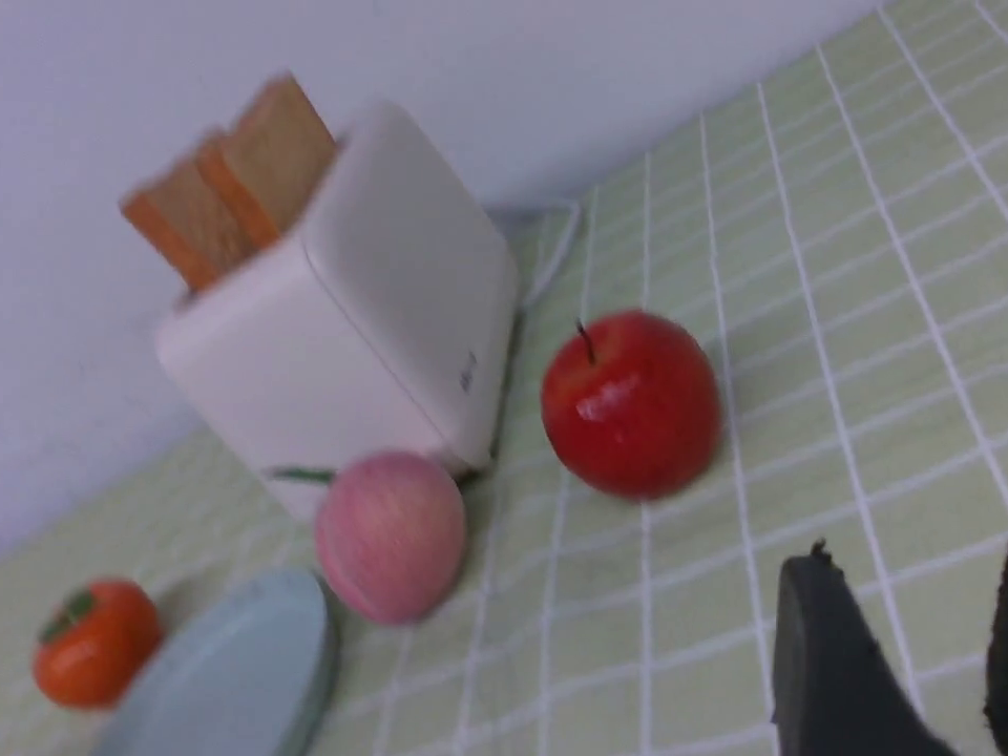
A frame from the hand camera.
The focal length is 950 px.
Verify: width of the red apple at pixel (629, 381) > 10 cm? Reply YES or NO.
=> NO
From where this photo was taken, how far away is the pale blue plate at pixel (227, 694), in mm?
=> 542 mm
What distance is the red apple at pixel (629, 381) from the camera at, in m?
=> 0.402 m
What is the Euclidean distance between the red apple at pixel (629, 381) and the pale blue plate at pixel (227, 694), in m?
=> 0.311 m
